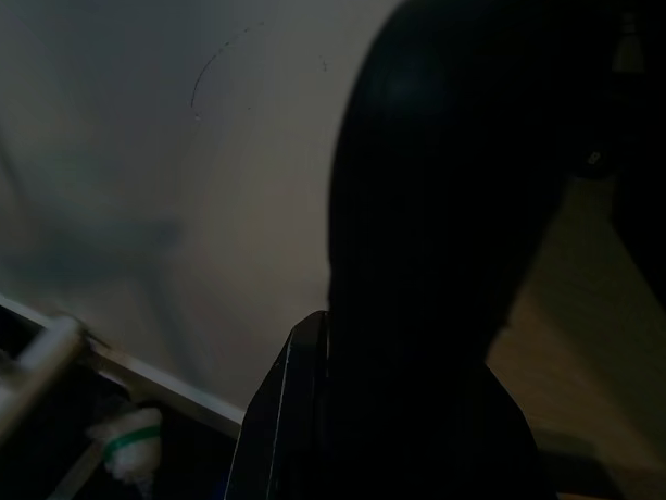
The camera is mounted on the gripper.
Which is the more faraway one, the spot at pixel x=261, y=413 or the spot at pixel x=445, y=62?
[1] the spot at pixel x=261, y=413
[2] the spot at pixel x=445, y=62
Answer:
[1] the spot at pixel x=261, y=413
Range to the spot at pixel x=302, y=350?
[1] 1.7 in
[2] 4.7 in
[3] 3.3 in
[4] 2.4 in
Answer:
[3] 3.3 in
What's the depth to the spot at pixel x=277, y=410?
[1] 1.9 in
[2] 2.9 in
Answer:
[2] 2.9 in
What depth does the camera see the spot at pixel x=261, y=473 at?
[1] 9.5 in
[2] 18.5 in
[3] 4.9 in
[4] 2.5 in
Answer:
[4] 2.5 in
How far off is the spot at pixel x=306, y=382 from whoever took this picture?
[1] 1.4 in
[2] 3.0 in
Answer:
[2] 3.0 in
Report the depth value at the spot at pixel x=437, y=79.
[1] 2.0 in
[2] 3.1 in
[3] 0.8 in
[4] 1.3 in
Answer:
[1] 2.0 in
